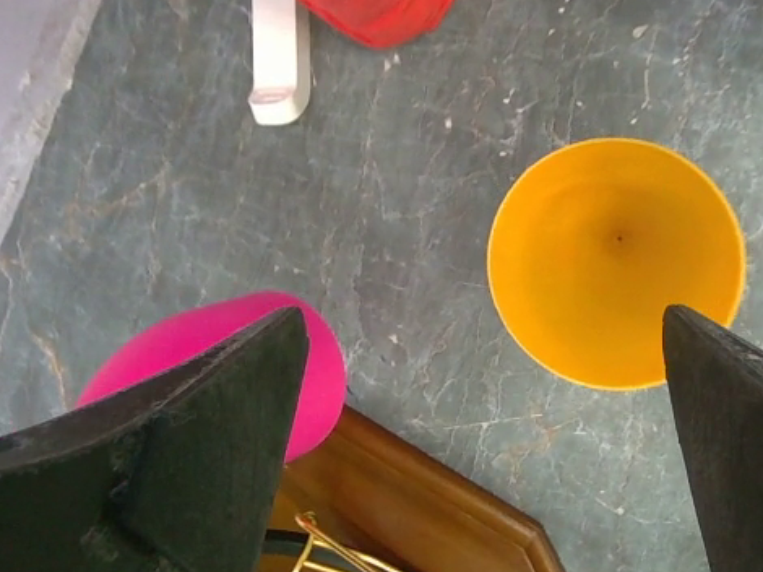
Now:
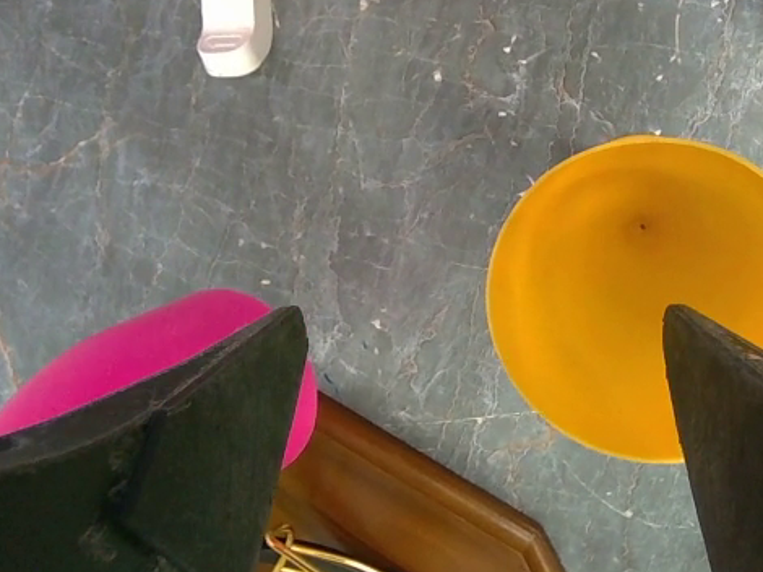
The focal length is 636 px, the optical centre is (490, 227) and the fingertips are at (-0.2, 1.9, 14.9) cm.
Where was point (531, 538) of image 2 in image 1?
[533, 535]
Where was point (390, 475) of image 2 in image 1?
[404, 476]
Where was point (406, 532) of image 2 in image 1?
[419, 531]
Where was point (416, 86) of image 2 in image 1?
[430, 132]
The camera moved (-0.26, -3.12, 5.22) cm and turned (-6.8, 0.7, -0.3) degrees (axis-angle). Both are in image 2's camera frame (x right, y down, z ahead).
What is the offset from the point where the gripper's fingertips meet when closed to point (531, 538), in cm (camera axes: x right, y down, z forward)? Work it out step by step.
Match in image 1: (533, 535)
Lens distortion: small
Without the rotation = (533, 535) rotated by (6.8, -0.7, 0.3) degrees = (522, 446)
Shift in y = 446 - 538 = -92 px
Pixels from centre = 446 - 227 = 219 px
Depth = (focal length * move down - pixels from centre * move ahead) / shift = (636 * (-3.12) - 219 * 5.22) / (-92) = (-1984.32 - 1143.18) / (-92) = -3127.5 / (-92) = 34.0 cm
Right of the camera = (x - centre x) * depth / focal length = (531 - 490) * 34.0 / 636 = 2.2 cm
Down from the camera = (y - centre y) * depth / focal length = (538 - 227) * 34.0 / 636 = 16.6 cm
Offset = (right, down, depth) - fingertips = (2.2, 16.6, 34.0) - (-0.2, 1.9, 14.9) = (2.4, 14.7, 19.1) cm
Between the fingers? no
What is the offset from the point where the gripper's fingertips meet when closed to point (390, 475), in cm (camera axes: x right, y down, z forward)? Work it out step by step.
Match in image 1: (404, 476)
Lens distortion: small
Without the rotation = (404, 476) rotated by (6.8, -0.7, 0.3) degrees = (398, 392)
Shift in y = 392 - 475 = -83 px
Pixels from centre = 392 - 227 = 165 px
Depth = (focal length * move down - pixels from centre * move ahead) / shift = (636 * (-3.12) - 165 * 5.22) / (-83) = (-1984.32 - 861.3) / (-83) = -2845.62 / (-83) = 34.3 cm
Right of the camera = (x - centre x) * depth / focal length = (390 - 490) * 34.3 / 636 = -5.4 cm
Down from the camera = (y - centre y) * depth / focal length = (475 - 227) * 34.3 / 636 = 13.4 cm
Offset = (right, down, depth) - fingertips = (-5.4, 13.4, 34.3) - (-0.2, 1.9, 14.9) = (-5.2, 11.5, 19.4) cm
Between the fingers? no
